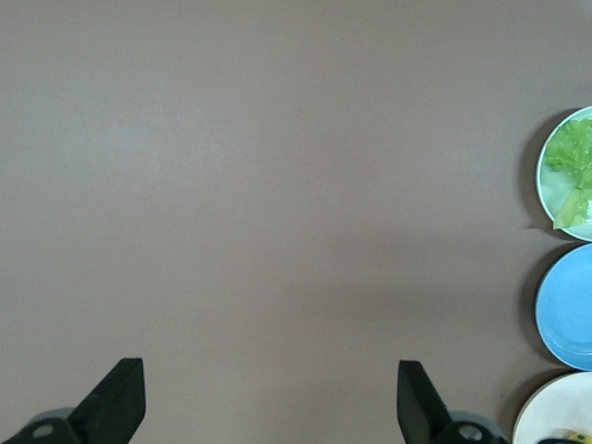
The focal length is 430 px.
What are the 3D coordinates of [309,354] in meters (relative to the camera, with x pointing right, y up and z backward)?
(0.020, -0.200, -0.650)

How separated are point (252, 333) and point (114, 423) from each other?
52.7 centimetres

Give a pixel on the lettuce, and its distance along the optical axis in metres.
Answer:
(583, 161), 0.616 metres

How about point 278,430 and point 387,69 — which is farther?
point 278,430

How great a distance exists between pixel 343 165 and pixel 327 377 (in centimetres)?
32.1

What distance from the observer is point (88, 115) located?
1.989ft

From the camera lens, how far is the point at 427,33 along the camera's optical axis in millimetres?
614

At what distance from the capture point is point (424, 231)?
64.0cm

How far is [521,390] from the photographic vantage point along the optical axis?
0.668 metres

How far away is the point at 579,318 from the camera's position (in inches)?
25.63

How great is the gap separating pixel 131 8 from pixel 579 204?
0.698 m

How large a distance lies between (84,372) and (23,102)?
40.0 cm

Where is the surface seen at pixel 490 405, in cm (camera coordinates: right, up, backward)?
(30.5, -28.9, -66.9)

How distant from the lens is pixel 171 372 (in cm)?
64.5

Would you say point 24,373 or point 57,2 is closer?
point 57,2

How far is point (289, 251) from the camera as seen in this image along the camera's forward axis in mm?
634

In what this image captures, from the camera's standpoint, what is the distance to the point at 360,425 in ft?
2.177

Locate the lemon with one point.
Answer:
(584, 440)

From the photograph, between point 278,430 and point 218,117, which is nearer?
point 218,117
